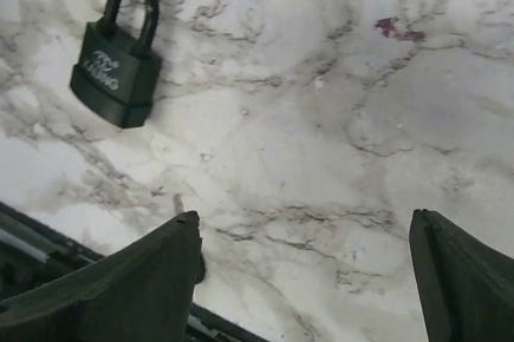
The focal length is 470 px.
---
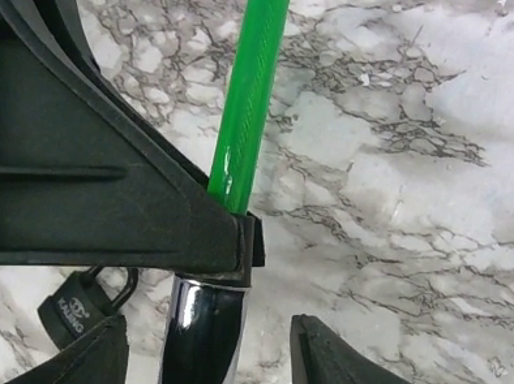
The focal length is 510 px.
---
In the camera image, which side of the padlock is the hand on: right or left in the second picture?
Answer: right
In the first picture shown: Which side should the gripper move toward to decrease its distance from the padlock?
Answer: left
